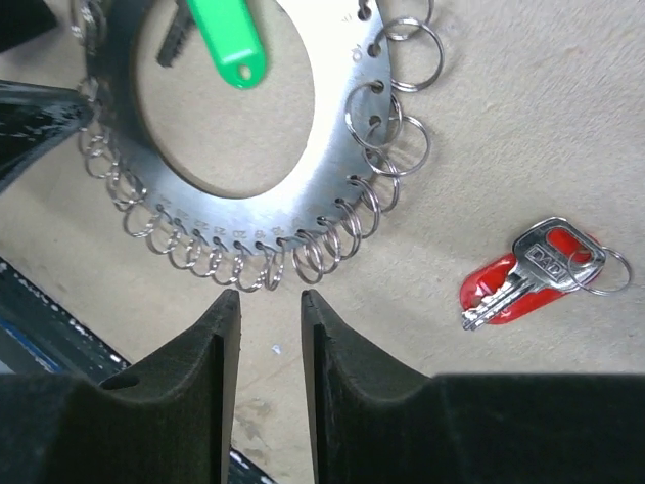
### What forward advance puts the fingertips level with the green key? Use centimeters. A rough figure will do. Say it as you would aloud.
Eight centimetres.

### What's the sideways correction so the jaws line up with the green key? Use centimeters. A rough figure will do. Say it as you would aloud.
Left one centimetre.

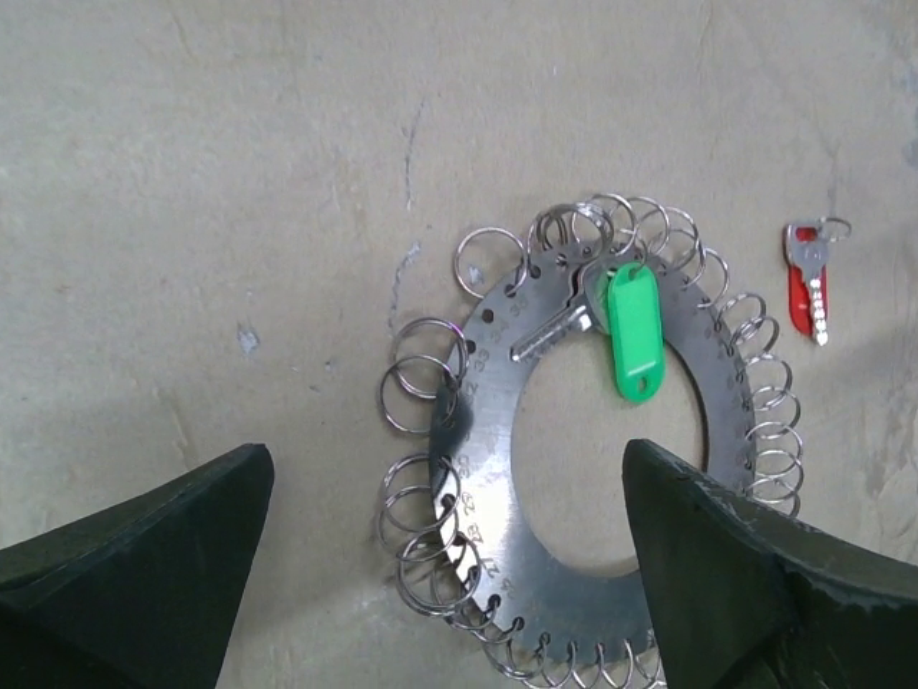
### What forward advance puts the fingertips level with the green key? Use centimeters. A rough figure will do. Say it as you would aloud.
Seven centimetres.

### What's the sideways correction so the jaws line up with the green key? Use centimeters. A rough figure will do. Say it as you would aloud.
Right six centimetres.

